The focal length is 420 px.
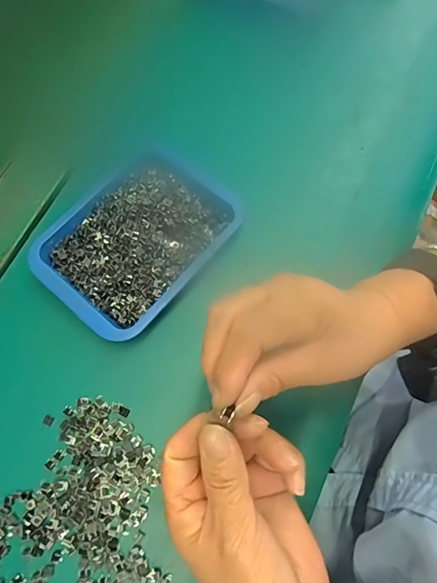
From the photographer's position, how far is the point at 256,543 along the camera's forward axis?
0.21m

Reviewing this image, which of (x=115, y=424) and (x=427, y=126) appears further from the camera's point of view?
(x=427, y=126)

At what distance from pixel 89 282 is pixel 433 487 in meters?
0.28

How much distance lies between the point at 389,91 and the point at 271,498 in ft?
1.23

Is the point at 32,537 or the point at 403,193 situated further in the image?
the point at 403,193

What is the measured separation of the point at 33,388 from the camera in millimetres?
327

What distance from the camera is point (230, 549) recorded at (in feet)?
0.67

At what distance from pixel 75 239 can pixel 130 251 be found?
0.05 meters

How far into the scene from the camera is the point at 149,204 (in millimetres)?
352

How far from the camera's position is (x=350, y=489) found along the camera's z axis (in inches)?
15.39

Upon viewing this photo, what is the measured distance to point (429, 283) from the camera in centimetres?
27.1

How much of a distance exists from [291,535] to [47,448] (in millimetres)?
185

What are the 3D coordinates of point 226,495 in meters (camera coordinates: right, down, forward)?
(0.004, 0.101, 0.209)

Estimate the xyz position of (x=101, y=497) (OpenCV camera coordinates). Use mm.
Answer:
(-83, 146, 298)

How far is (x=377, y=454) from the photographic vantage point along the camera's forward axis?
1.302ft

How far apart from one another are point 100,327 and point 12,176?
174mm

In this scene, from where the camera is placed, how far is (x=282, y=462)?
0.22m

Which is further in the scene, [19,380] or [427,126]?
[427,126]

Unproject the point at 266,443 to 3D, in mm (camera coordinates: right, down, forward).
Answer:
(26, 83, 231)

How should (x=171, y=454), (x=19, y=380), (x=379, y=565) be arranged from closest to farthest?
(x=171, y=454) → (x=379, y=565) → (x=19, y=380)

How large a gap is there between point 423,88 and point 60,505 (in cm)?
47.8

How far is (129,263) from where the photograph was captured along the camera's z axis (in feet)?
1.11

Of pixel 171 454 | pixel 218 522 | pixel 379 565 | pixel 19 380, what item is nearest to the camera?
pixel 218 522
